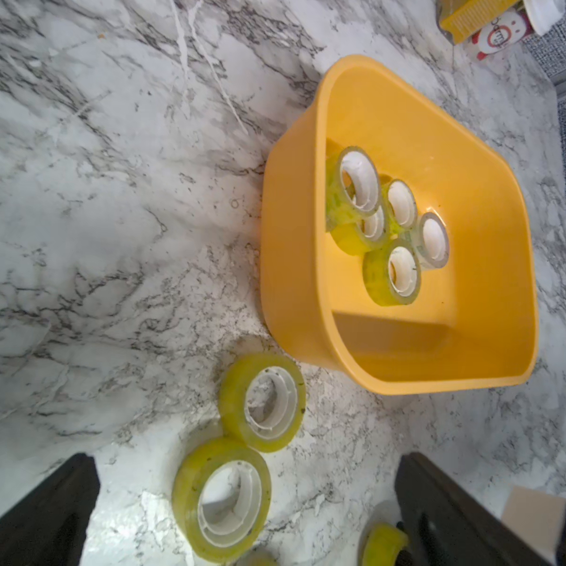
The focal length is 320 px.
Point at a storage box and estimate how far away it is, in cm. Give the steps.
Pixel: (293, 235)
Opposite edges: (382, 65), (405, 394)
Size in the image = √((405 − 382)² + (394 − 65)²) = 330 px
Actual size ≈ 15.7 cm
Distance from the camera = focal length × actual size / size in the image = 320 × 15.7 / 330 = 15.2 cm
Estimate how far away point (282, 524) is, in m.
0.181
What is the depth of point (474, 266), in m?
0.281
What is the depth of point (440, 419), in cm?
27.4
